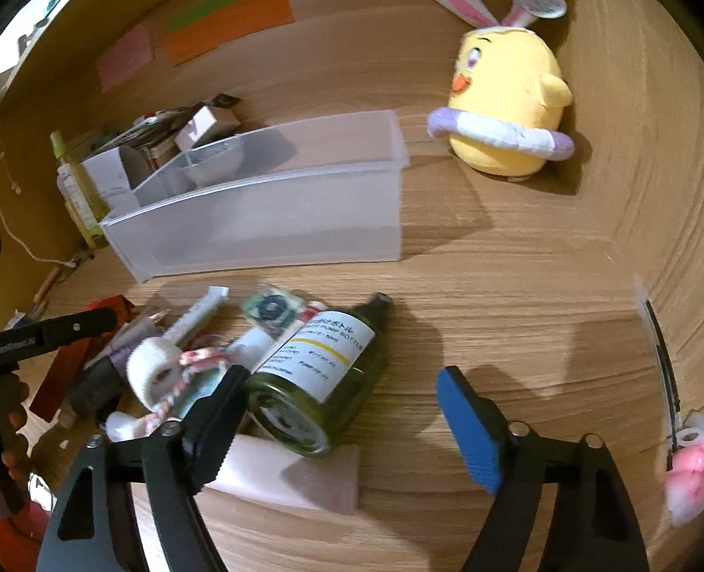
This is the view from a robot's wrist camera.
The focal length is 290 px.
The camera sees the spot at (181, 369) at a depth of 4.9in.
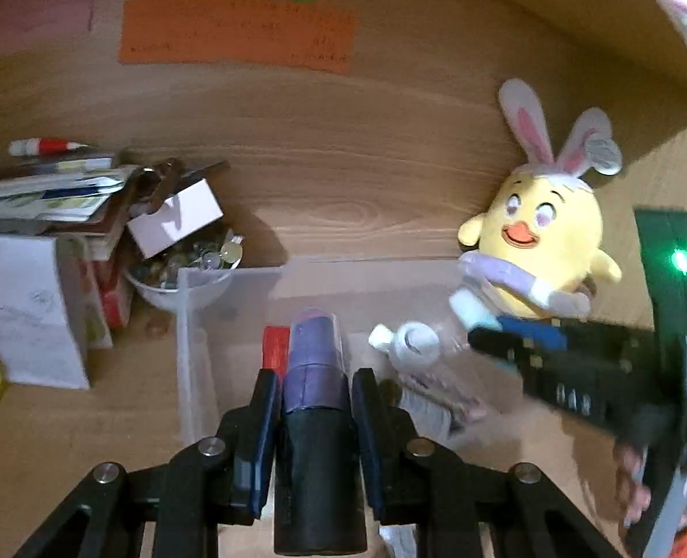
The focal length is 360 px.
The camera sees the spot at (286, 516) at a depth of 3.0in.
